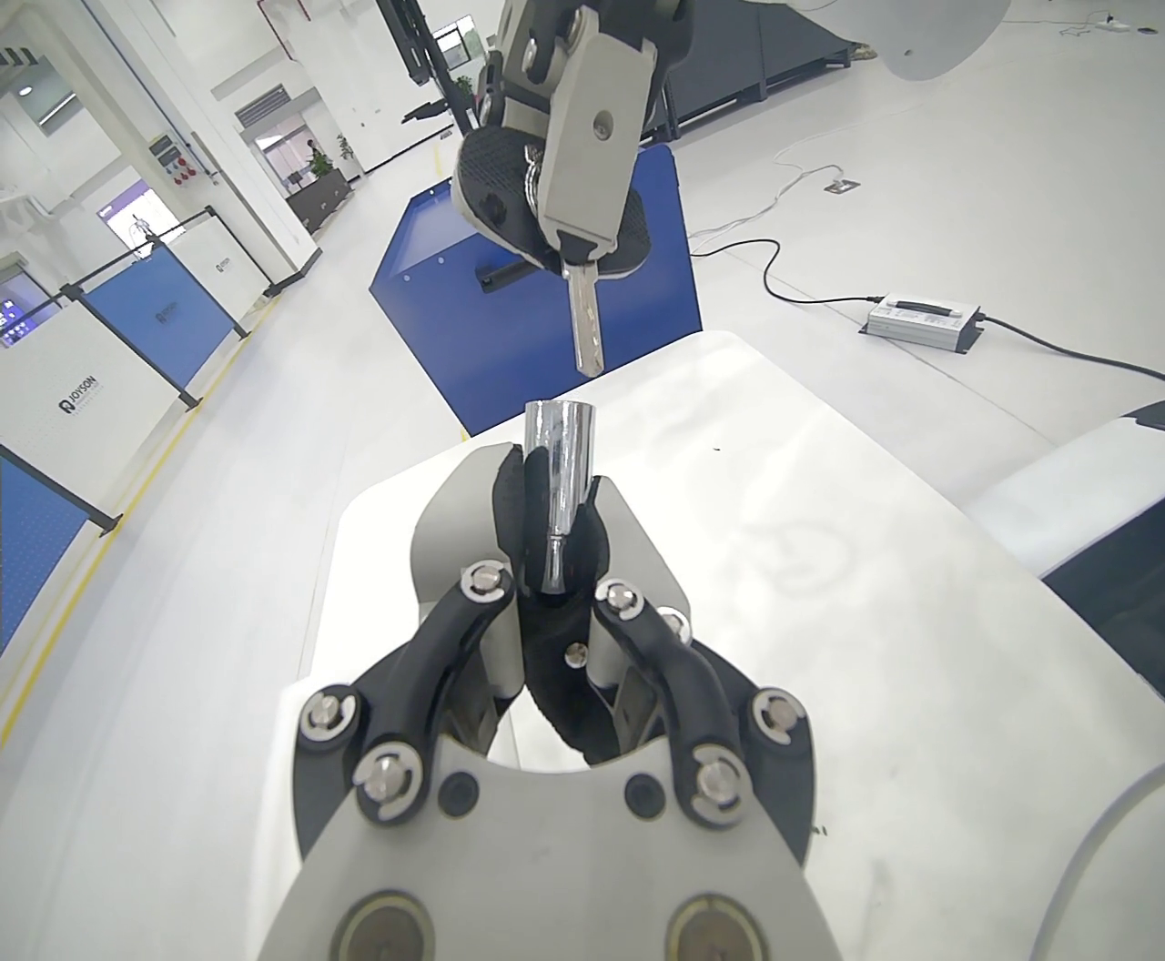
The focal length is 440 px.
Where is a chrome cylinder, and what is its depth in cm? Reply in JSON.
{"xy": [556, 425], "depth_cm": 11.9}
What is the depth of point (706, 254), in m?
2.07
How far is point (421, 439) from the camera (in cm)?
187.5
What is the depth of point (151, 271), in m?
3.56
